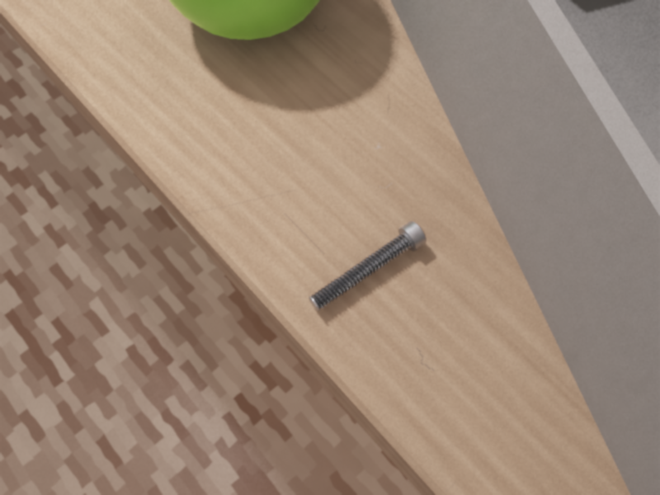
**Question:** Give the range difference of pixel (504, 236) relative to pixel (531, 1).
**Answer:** 5.6 centimeters

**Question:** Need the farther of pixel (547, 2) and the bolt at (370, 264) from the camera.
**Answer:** the bolt at (370, 264)

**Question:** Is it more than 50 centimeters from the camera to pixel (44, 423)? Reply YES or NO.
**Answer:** YES

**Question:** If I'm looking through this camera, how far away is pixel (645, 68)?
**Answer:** 23.3 centimeters

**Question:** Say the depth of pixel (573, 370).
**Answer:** 18.6 centimeters

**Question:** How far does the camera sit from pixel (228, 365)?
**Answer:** 89.8 centimeters

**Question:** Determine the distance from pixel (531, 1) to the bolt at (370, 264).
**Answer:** 9.0 centimeters

